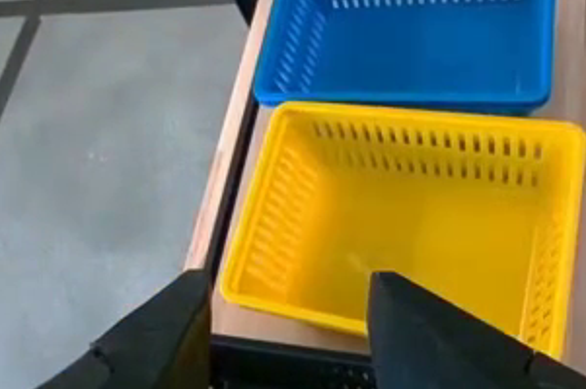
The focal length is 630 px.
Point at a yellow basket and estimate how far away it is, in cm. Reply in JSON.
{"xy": [427, 195], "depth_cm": 36.3}
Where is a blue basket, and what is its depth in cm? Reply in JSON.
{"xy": [415, 12], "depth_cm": 40.9}
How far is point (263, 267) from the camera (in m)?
0.347
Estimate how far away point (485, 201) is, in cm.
35.1
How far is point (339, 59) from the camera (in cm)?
41.5
